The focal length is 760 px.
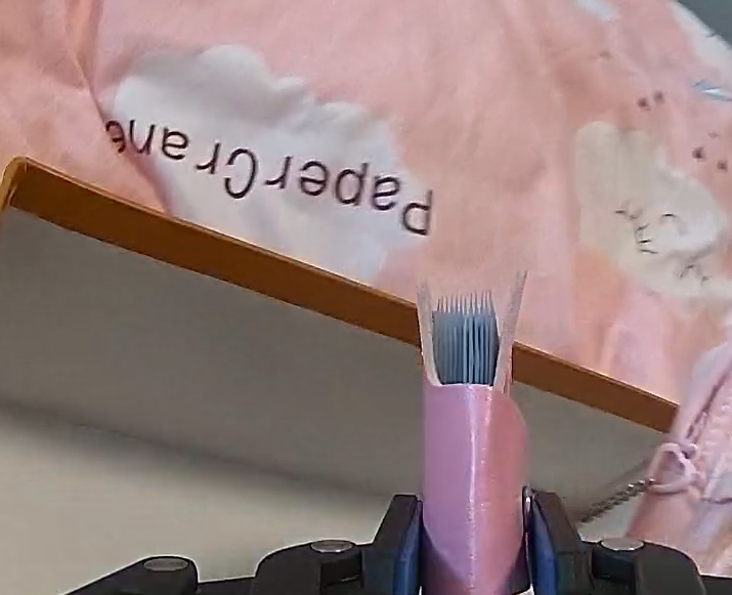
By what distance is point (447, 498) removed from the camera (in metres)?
0.13

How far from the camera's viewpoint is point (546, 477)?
307 mm

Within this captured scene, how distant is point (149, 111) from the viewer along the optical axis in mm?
321

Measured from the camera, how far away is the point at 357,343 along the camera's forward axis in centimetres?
22.8

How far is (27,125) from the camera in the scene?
0.948ft

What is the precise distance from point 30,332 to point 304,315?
82 mm

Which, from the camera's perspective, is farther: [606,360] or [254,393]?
[606,360]

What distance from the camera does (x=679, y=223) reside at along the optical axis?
0.49 meters

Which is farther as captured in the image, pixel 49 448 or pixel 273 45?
pixel 273 45

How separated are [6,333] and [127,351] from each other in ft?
0.12

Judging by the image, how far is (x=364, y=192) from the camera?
1.100ft

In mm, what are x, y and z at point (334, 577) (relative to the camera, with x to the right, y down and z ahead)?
(-5, 39, 102)

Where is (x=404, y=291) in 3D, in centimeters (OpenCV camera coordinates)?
(1.7, -0.3, 33.1)

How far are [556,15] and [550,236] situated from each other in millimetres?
177

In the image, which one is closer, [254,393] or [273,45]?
[254,393]

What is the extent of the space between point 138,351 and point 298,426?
0.07 metres

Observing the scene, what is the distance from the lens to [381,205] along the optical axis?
0.34m

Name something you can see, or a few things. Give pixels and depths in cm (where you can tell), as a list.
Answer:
- pink embossed card holder (472, 499): 13.3 cm
- orange-rimmed open cardboard box (277, 253)
